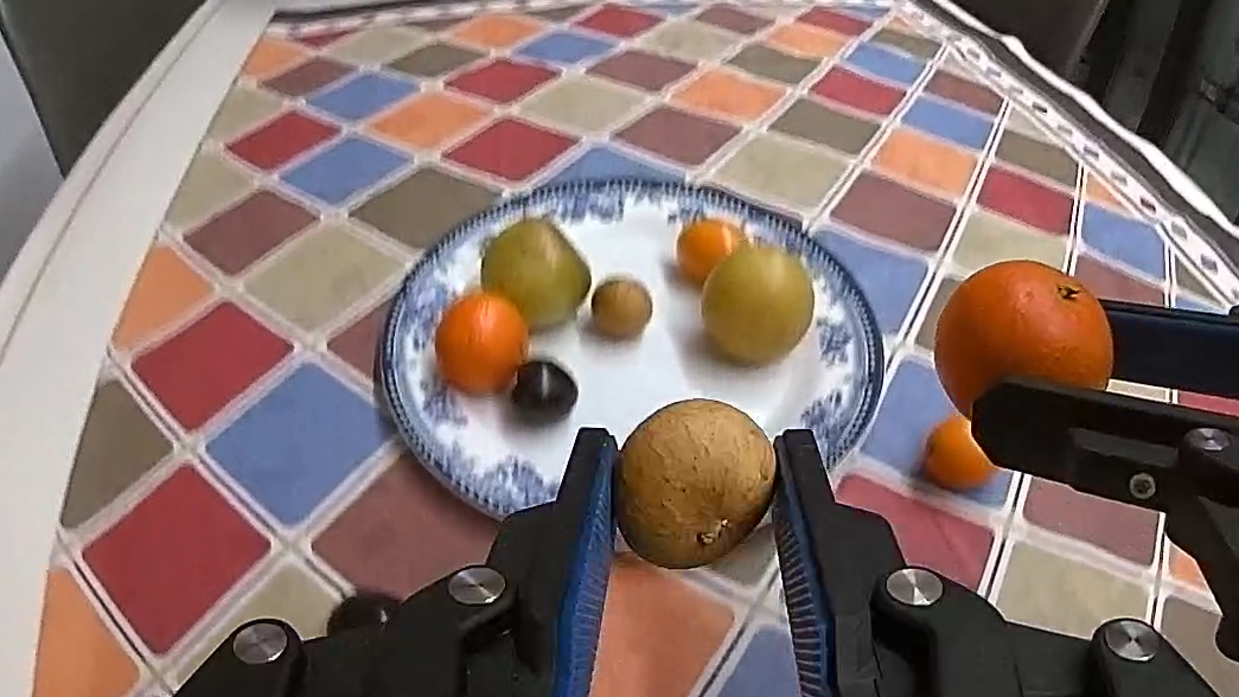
Input: relative to the camera, is the blue-and-white plate seen at (455,426) farther or closer than the tan round fruit seen at (698,478)?
Output: farther
Input: Toward which side of the frame must the blue-and-white plate seen at (455,426) be moved to get to the tan round fruit seen at (698,478)? Say left or right.
Output: right
Input: Would you say the tan round fruit seen at (698,478) is narrower than 4.1 cm?
Output: Yes.
